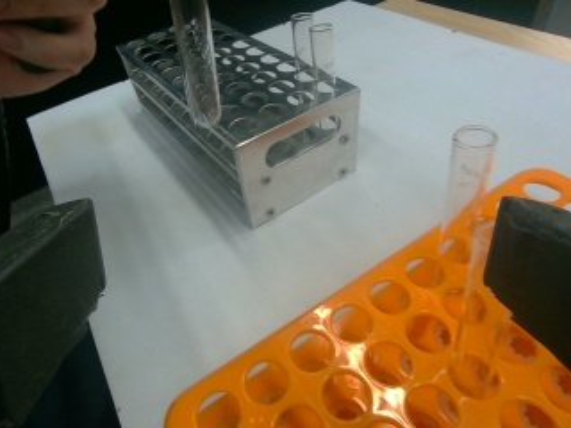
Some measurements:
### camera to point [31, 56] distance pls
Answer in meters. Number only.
0.191

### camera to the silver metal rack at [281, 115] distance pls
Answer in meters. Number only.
0.257

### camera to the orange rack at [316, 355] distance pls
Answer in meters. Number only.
0.168

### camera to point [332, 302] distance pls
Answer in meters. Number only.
0.181

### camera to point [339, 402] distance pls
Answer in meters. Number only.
0.154

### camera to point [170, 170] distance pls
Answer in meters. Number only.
0.346

